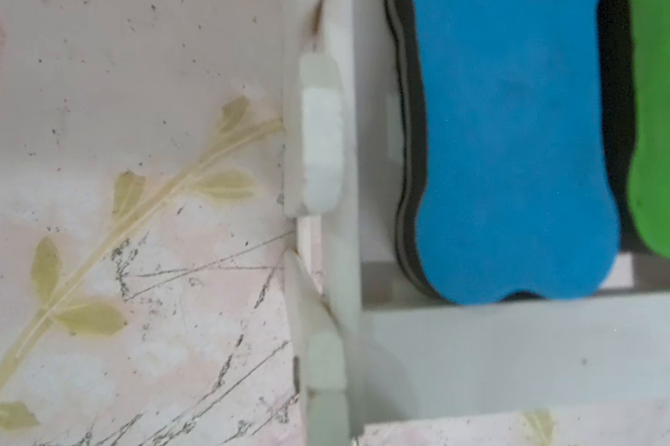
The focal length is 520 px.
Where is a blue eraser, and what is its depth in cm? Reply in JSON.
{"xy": [506, 96], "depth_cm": 9.3}
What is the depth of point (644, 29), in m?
0.095
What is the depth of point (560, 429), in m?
0.249
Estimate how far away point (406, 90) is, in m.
0.096
